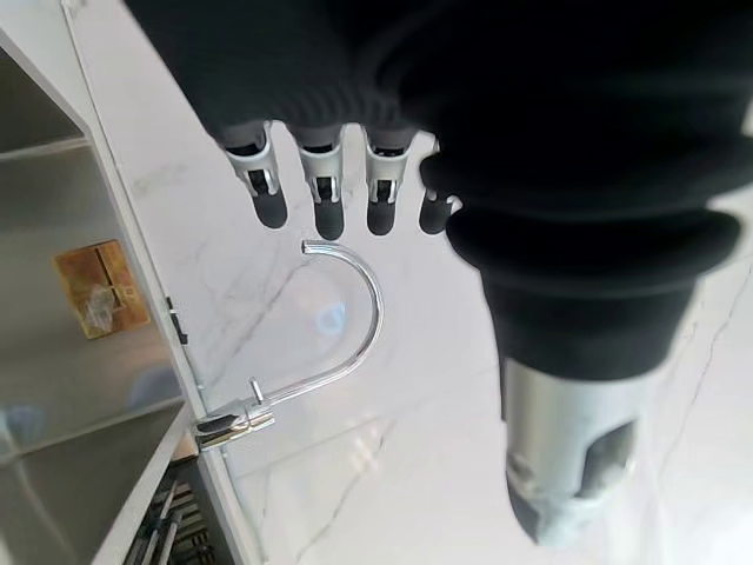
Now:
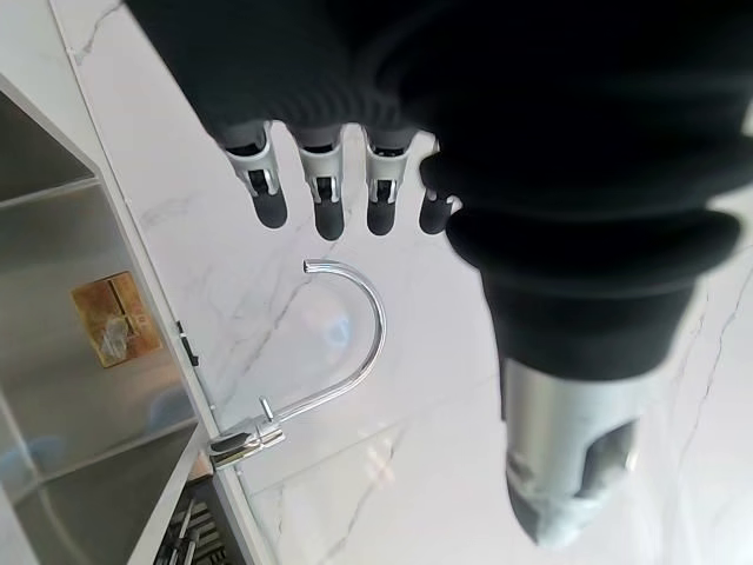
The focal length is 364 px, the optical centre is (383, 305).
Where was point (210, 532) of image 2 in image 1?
[192, 514]
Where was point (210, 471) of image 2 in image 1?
[195, 452]
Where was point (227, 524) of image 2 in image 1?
[211, 506]
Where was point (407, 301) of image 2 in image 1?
[405, 290]
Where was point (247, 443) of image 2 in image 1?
[235, 425]
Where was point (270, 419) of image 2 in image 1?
[260, 402]
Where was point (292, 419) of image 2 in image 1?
[283, 403]
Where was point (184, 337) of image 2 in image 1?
[173, 313]
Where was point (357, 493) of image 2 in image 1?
[343, 481]
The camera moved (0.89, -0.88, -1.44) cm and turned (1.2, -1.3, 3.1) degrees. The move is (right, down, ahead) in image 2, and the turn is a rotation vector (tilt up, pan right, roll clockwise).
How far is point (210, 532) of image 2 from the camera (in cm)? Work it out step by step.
Same point in image 1: (192, 514)
Lens distortion: small
With the camera's turn undone = (192, 514) rotated by (-1.2, 1.3, -3.1) degrees = (212, 532)
Disparity in x = 212 - 210 = 2 px, too small to triangulate
Depth by eye ≈ 45.1 cm
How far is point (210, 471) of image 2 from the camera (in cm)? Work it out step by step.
Same point in image 1: (195, 452)
Lens distortion: small
With the camera's turn undone = (195, 452) rotated by (-1.2, 1.3, -3.1) degrees = (212, 469)
Disparity in x = 212 - 210 = 2 px, too small to triangulate
Depth by eye ≈ 46.6 cm
